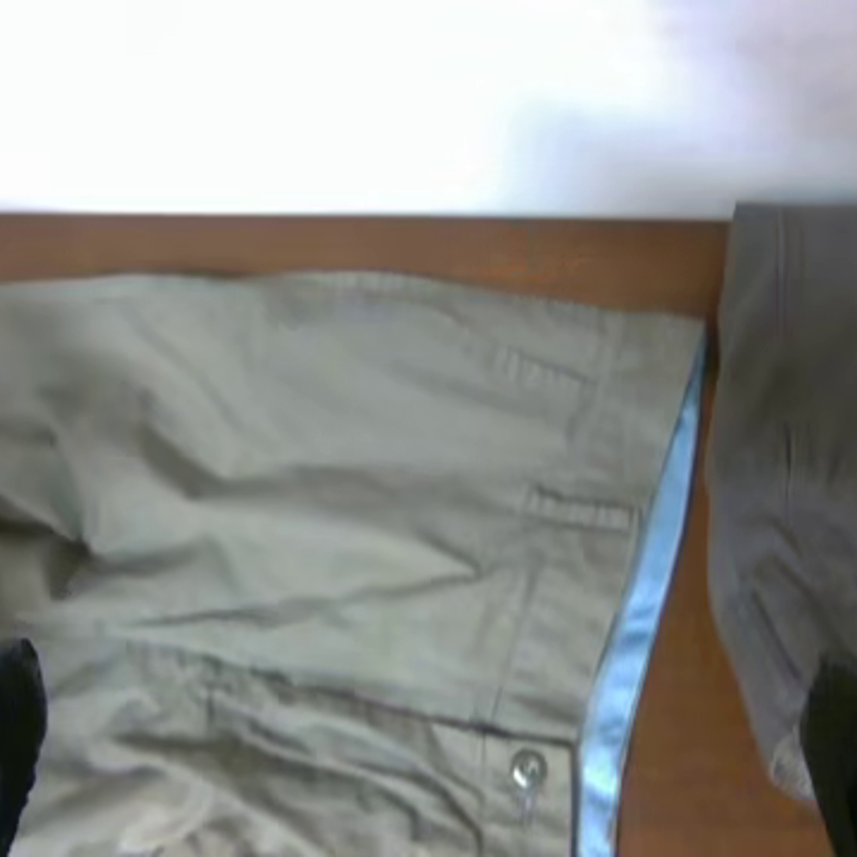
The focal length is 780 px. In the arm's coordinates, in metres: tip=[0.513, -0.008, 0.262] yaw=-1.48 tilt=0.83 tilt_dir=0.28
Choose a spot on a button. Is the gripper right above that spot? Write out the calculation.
Button: pixel (524, 767)
Spot straight below the gripper: (548, 726)
Gap right in the picture ~ -0.012 m
Gap up in the picture ~ -0.017 m
Picture right, in the arm's axes = (cos(yaw), sin(yaw)) = (cos(-1.48), sin(-1.48)) = (0.091, -0.996)
Picture up, in the arm's axes = (-sin(yaw), cos(yaw)) = (0.996, 0.091)
Move = gap right * picture right + gap up * picture up = -0.012 * (0.091, -0.996) + (-0.017) * (0.996, 0.091) = (-0.018, 0.010) m
New position = tip + move = (0.513, -0.008) + (-0.018, 0.010) = (0.495, 0.002) m
Length of the move = sqrt((-0.018)**2 + 0.010**2) = 0.021 m
Lined up (within 0.02 m)? 0.021 >= 0.02, so no
